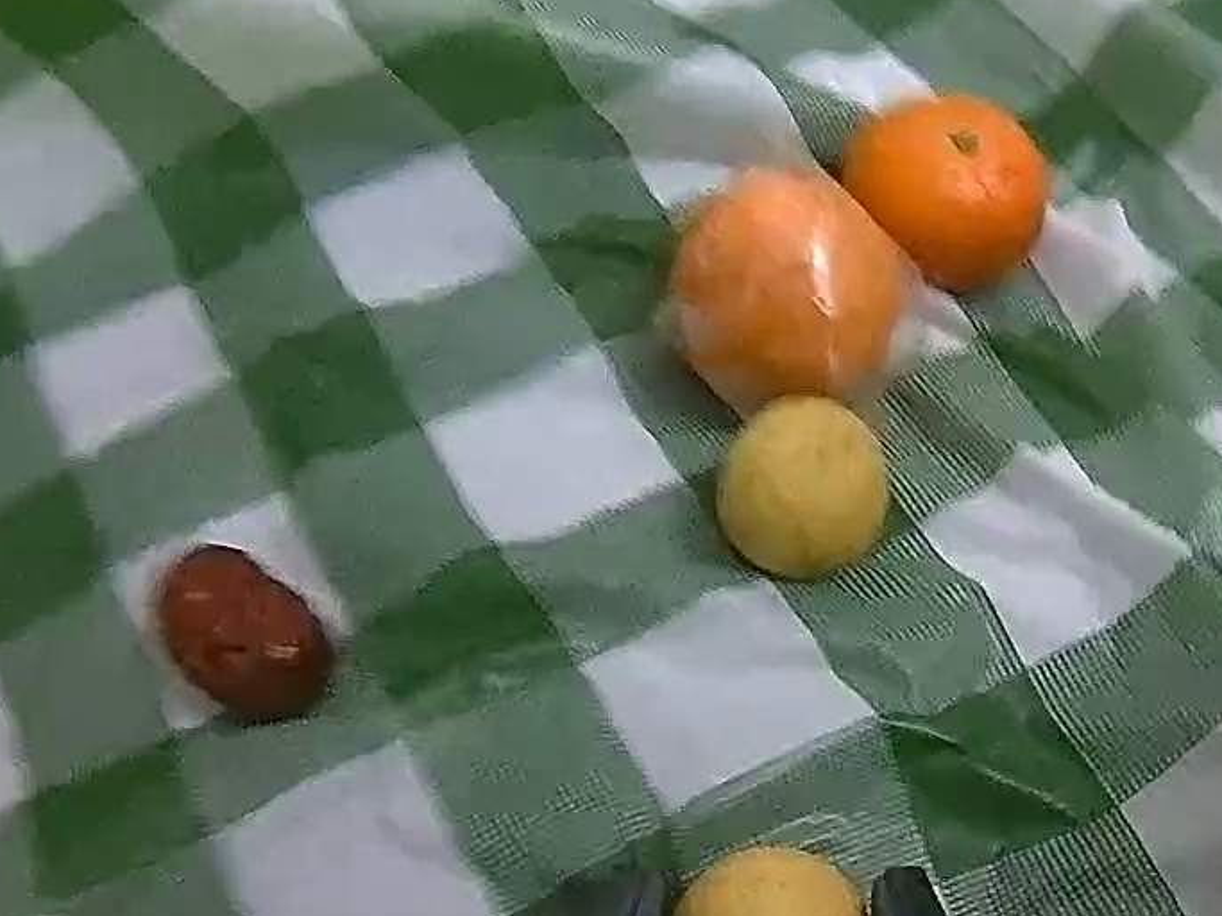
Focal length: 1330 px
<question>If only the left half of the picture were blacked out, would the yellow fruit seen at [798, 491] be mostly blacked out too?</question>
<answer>no</answer>
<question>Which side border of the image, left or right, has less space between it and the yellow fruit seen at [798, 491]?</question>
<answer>right</answer>
